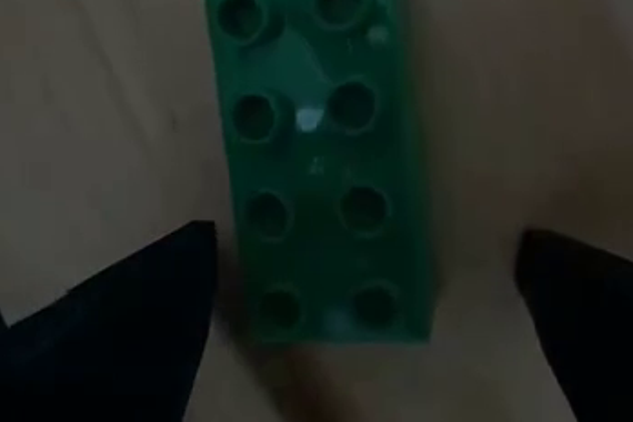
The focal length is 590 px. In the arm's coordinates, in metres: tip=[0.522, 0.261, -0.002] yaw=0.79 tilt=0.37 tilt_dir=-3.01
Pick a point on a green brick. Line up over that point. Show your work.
Green brick: pixel (321, 159)
Where the gripper would land: (378, 242)
Offset right in the image ≈ -0.006 m
Offset up in the image ≈ 0.018 m
Image right, in the arm's axes = (cos(yaw), sin(yaw)) = (cos(0.79), sin(0.79)) = (0.704, 0.710)
Image up, in the arm's axes = (-sin(yaw), cos(yaw)) = (-0.710, 0.704)
Move = offset right * image right + offset up * image up = -0.006 * (0.704, 0.710) + 0.018 * (-0.710, 0.704) = (-0.017, 0.008) m
New position = tip + move = (0.522, 0.261) + (-0.017, 0.008) = (0.505, 0.269) m
Distance to move = sqrt((-0.017)^2 + 0.008^2) = 0.019 m
Lined up already (within 0.02 m)? 0.019 < 0.02, so yes
